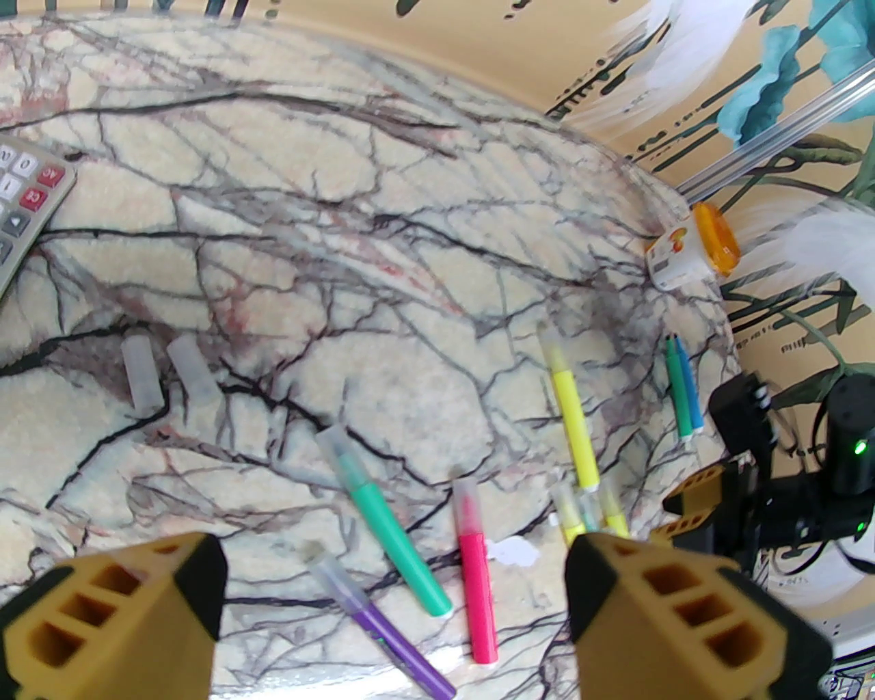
From the camera's view, which side of the pink pen at 466,504 should you push, right or left, to slide it away from the purple pen at 323,564?
left
If you convert top-origin pixel y to y-up coordinates using y' = height - y, which has the larger y', the purple pen at 323,564 or the green pen at 335,446?
the green pen
From which side of the photo should a sideways-moving cover start so that the purple pen at 323,564 stays visible longer than the pink pen at 466,504, left or right?
right
